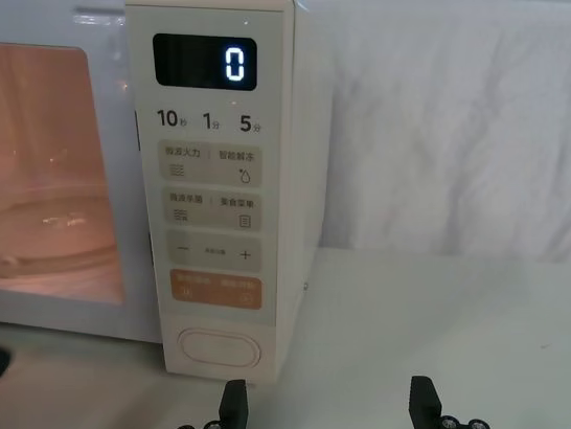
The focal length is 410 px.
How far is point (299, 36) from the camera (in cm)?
21.4
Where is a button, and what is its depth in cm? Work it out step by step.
Pixel: (217, 347)
Endpoints: (177, 341), (260, 354)
Apparent size = √((260 - 177)² + (354 - 341)²) = 84 px
Real size ≈ 5.8 cm
Depth = focal length · real size / apparent size = 410 · 5.8 / 84 = 28.3 cm
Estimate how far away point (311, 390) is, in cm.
30.6
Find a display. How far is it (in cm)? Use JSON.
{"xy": [206, 61], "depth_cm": 20.3}
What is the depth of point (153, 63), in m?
0.207
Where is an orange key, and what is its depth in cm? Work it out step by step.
Pixel: (214, 288)
Endpoints: (171, 284), (262, 294)
Apparent size = √((262 - 171)² + (294 - 284)²) = 92 px
Real size ≈ 5.8 cm
Depth = focal length · real size / apparent size = 410 · 5.8 / 92 = 25.8 cm
